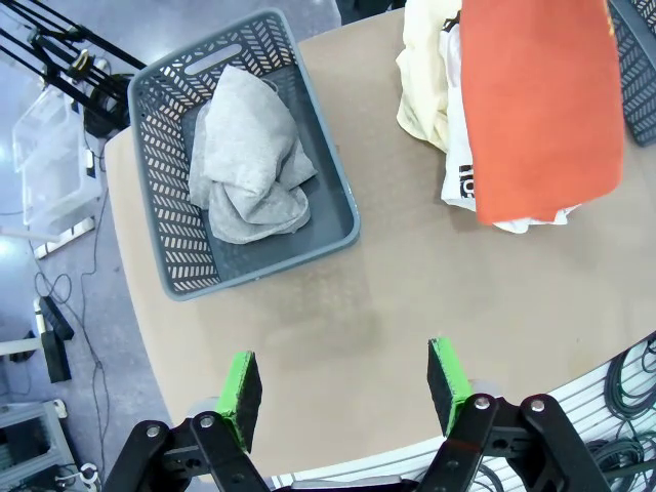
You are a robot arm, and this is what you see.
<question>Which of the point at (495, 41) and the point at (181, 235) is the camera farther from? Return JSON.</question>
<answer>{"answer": "point at (181, 235)"}</answer>
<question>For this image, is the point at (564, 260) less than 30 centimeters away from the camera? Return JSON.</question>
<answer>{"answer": false}</answer>
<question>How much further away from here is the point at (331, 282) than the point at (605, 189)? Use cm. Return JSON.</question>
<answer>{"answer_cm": 17.2}</answer>
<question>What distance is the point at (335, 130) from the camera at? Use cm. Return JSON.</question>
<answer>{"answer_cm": 48.5}</answer>
